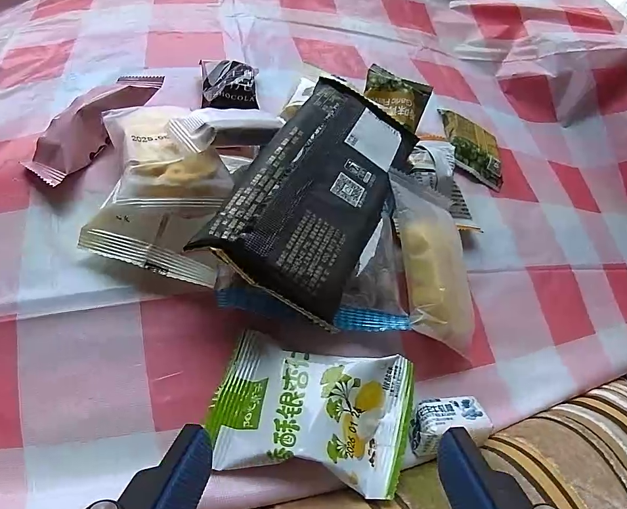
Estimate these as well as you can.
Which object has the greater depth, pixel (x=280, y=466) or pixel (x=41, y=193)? pixel (x=41, y=193)
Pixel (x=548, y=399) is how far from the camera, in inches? 7.5 inches
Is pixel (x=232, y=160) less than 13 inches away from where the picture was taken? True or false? true
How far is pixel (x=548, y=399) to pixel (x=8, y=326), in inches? 10.8 inches
